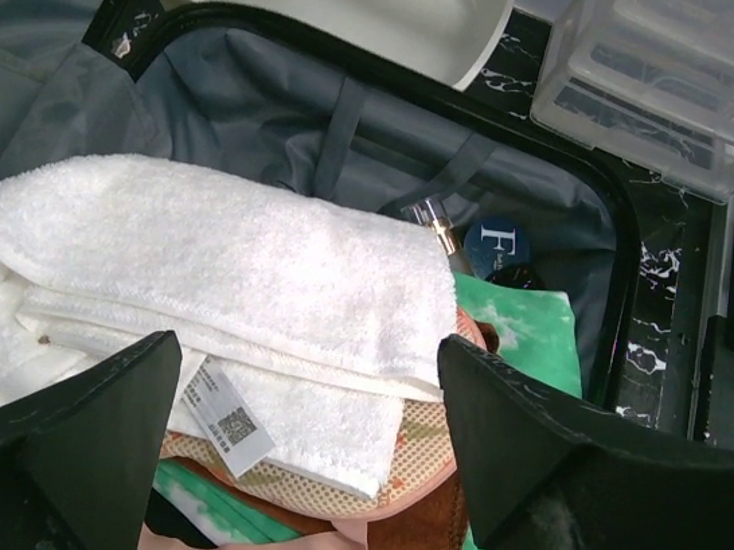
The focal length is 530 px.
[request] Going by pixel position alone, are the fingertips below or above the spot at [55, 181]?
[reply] The fingertips appear below the spot at [55, 181] in the 2D image.
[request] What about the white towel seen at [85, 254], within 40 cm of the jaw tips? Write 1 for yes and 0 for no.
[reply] 1
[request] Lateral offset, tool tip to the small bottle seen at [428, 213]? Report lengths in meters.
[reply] Around 0.096 m right.
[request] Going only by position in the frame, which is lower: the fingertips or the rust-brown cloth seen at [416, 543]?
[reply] In the frame, the rust-brown cloth seen at [416, 543] appears lower than the fingertips.
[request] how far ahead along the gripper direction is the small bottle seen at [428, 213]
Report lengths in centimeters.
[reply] 24.2 cm forward.
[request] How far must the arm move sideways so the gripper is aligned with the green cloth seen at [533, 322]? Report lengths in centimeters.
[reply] 15.8 cm right to line up with the green cloth seen at [533, 322].
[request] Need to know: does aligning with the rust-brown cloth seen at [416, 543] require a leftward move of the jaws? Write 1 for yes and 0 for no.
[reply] 0
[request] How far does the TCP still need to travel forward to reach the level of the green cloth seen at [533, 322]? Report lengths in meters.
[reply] About 0.136 m along the axis.
